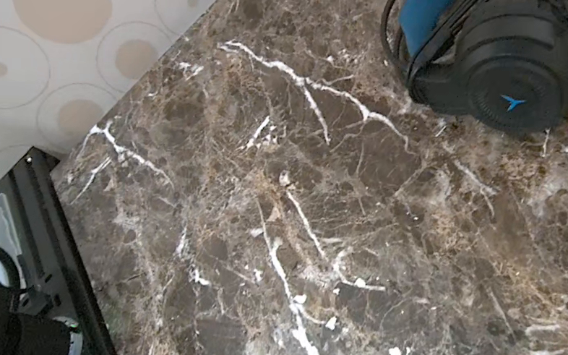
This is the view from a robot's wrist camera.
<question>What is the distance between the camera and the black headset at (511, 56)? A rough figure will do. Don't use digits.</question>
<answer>three hundred nine millimetres</answer>
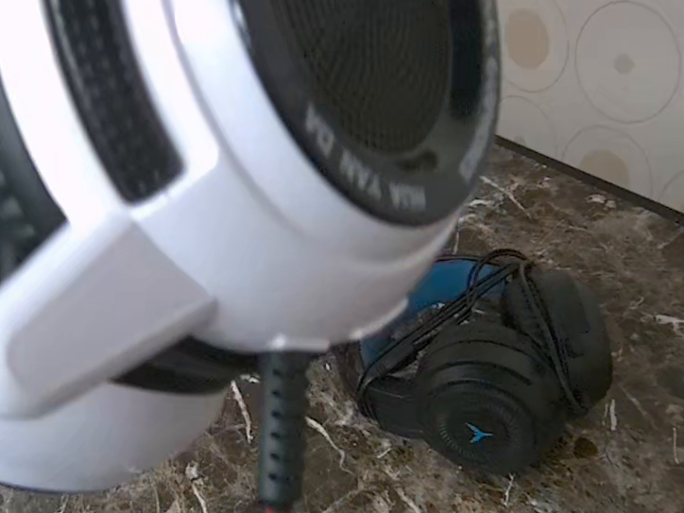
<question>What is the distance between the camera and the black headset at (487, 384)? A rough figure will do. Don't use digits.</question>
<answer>four hundred twenty-two millimetres</answer>
